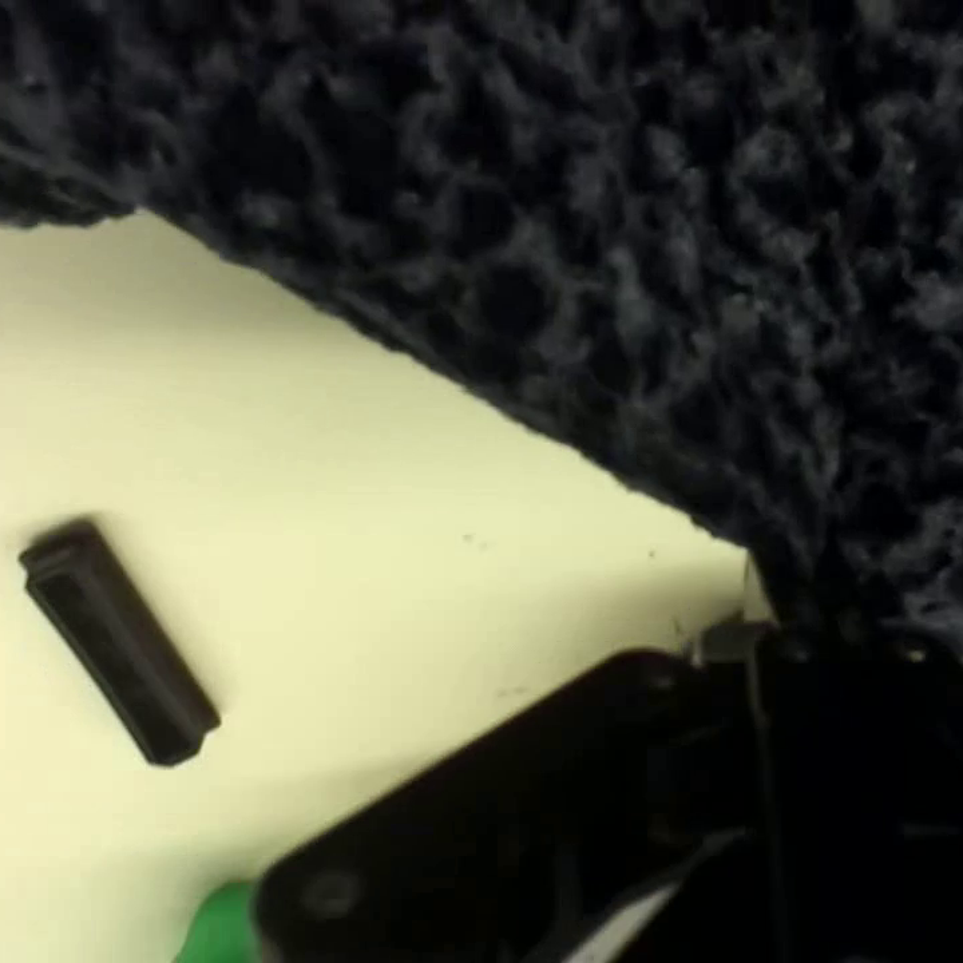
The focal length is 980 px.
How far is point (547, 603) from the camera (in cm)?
30.7
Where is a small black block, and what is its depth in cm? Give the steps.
Pixel: (122, 642)
Opposite edges: (45, 533), (192, 758)
Size in the image = √((192 - 45)² + (758 - 533)²) = 269 px
Real size ≈ 7.1 cm
Depth = focal length · real size / size in the image = 980 · 7.1 / 269 = 25.9 cm
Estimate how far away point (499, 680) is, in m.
0.310
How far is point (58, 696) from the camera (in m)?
0.272
